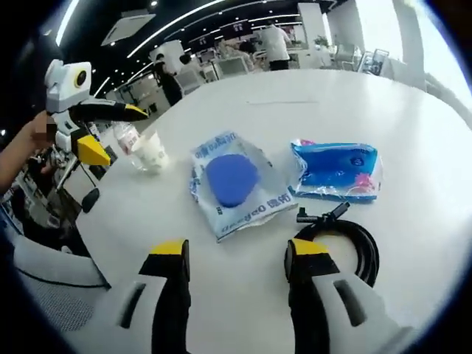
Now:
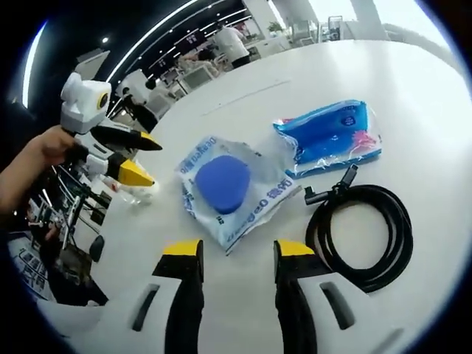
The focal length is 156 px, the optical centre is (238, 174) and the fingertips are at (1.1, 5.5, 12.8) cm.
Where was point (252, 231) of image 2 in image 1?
[246, 229]
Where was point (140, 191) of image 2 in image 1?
[151, 160]
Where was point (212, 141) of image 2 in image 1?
[232, 137]
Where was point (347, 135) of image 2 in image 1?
[352, 173]
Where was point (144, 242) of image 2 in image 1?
[141, 209]
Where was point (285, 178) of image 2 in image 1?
[286, 193]
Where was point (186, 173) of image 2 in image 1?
[200, 159]
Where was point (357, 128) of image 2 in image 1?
[363, 170]
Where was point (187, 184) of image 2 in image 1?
[198, 169]
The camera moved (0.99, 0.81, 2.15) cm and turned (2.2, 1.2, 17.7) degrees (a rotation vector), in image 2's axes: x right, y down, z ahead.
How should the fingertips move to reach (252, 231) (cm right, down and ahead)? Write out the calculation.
Match in image 1: (246, 229)
Lens distortion: small
With the camera's turn undone = (246, 229) rotated by (-2.2, -1.2, -17.7) degrees = (260, 231)
Disparity in x = 260 - 252 = 8 px, too small to triangulate
Depth ≈ 16.2 cm
Right of the camera ≈ 1.5 cm
Down from the camera ≈ 6.3 cm
Offset = (right, down, depth) - fingertips = (1.5, 6.3, 16.2) - (1.1, 5.5, 12.8) = (0.4, 0.8, 3.4) cm
Between the fingers? no
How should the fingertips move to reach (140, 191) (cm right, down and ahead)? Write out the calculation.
Match in image 1: (151, 160)
Lens distortion: too large to triangulate
Depth ≈ 27.0 cm
Right of the camera ≈ -19.8 cm
Down from the camera ≈ 3.4 cm
Offset = (right, down, depth) - fingertips = (-19.8, 3.4, 27.0) - (1.1, 5.5, 12.8) = (-20.9, -2.1, 14.2) cm
Between the fingers? no
